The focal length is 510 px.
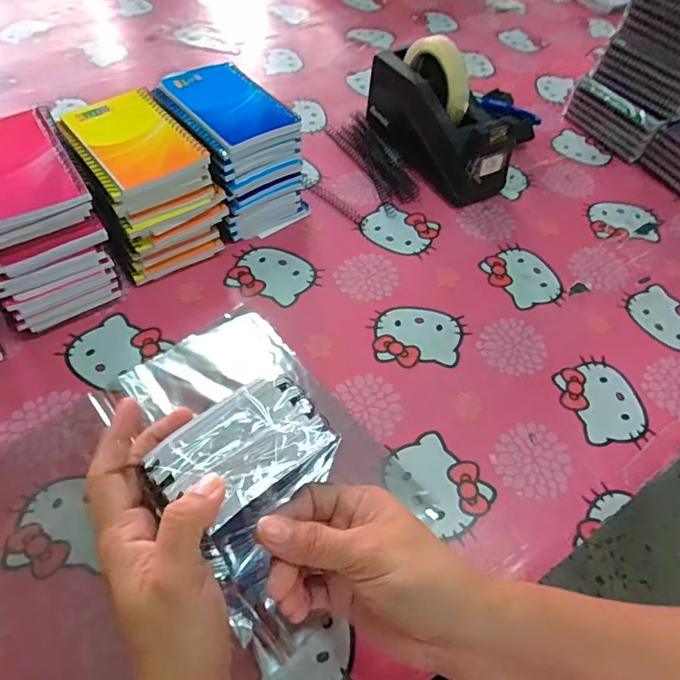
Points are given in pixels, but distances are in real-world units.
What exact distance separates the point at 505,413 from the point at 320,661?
0.243 meters

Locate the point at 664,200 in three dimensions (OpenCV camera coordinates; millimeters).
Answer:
(405, -174, 637)

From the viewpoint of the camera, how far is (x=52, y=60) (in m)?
0.734

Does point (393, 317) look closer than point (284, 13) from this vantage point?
Yes

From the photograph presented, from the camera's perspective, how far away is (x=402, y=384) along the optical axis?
1.484 ft

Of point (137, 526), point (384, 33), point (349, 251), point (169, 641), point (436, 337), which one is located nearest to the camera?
point (169, 641)

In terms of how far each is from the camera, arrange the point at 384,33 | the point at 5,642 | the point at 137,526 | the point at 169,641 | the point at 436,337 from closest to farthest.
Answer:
the point at 169,641
the point at 137,526
the point at 5,642
the point at 436,337
the point at 384,33

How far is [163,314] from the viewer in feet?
1.568

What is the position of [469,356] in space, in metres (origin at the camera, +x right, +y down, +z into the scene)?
(0.121, 0.016, 0.478)

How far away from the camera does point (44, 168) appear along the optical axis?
40.2cm

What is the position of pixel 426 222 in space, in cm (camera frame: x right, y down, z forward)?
(9.8, -13.3, 58.0)

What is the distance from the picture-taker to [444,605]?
0.238m

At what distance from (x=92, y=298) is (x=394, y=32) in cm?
70.3

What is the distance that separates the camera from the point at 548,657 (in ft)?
0.809

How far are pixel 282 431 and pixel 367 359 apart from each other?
203 mm

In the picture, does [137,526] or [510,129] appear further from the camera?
[510,129]

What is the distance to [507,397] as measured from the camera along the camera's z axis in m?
0.455

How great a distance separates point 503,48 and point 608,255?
1.607 ft

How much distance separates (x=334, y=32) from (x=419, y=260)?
0.526 m

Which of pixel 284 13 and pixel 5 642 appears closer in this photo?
pixel 5 642

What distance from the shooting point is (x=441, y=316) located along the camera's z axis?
502mm

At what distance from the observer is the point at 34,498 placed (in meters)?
0.374

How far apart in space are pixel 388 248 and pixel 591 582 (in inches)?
39.37
